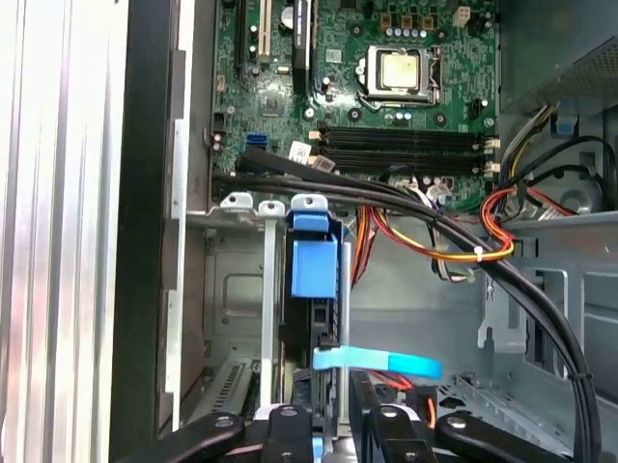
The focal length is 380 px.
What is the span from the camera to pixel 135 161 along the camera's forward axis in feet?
0.53

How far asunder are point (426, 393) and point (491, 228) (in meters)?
0.15

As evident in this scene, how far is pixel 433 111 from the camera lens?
33.1 cm

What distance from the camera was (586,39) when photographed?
0.24 m

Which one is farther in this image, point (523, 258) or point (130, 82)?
point (523, 258)

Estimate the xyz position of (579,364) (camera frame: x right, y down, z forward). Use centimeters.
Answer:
(14.8, 7.0, 20.7)

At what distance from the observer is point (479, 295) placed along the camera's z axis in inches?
13.52

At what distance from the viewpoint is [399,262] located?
0.34 m

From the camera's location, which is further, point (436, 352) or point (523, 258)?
point (436, 352)

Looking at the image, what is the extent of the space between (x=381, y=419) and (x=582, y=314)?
18.8 centimetres

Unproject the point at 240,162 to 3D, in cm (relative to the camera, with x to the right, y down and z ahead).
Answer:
(-5.1, -5.5, 28.2)

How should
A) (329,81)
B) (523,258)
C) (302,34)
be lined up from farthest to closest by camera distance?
(329,81) > (523,258) > (302,34)

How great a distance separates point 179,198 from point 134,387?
82mm

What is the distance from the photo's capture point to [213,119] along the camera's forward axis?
12.26 inches

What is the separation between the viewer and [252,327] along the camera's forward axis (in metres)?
0.33

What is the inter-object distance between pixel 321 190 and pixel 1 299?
29.5cm

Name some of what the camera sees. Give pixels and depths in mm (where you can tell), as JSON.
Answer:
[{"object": "flat blue data cable", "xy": [377, 362]}, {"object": "disk", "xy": [314, 265], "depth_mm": 179}]

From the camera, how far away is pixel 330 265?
7.09 inches
